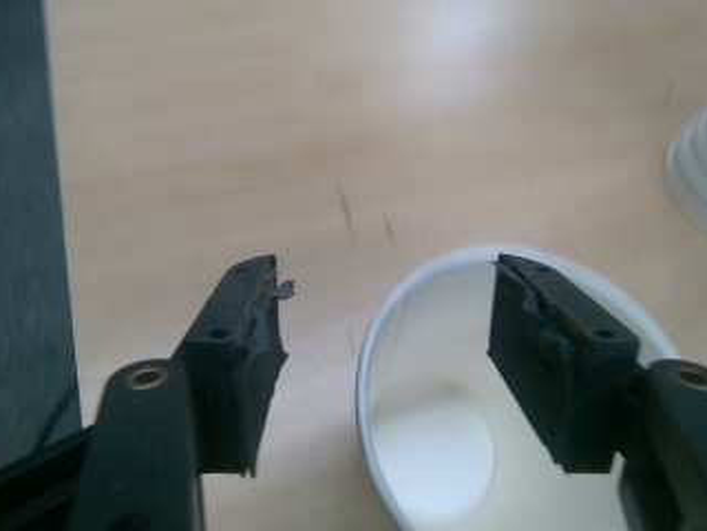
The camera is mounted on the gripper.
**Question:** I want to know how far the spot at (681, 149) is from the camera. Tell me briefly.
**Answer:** It's about 301 mm away.

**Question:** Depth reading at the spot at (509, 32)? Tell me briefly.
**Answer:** About 362 mm from the camera.

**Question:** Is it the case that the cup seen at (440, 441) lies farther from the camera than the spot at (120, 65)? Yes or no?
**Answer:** No

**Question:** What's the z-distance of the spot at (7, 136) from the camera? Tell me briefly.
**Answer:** About 1038 mm.

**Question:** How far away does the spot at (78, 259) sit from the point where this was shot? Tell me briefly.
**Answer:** Close to 242 mm.

